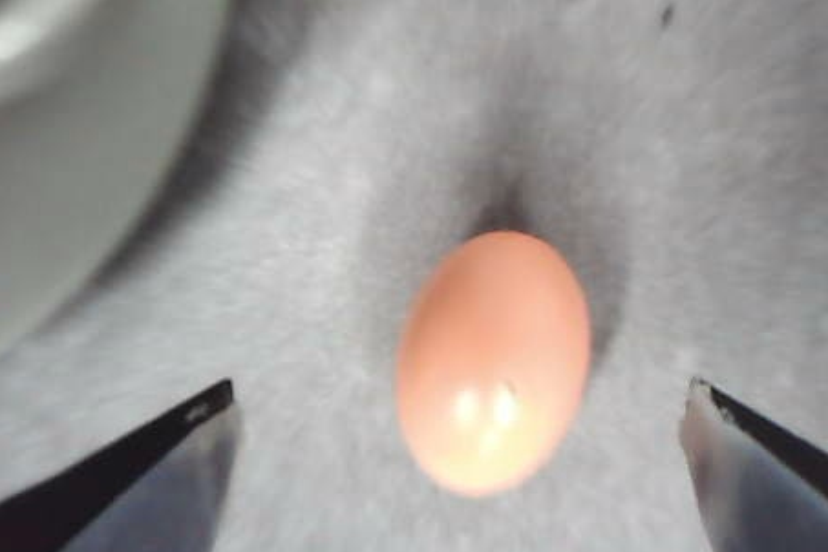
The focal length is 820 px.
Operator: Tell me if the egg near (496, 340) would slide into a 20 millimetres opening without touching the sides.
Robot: Nope
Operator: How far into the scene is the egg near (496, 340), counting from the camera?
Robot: I'd say 17.6 centimetres.
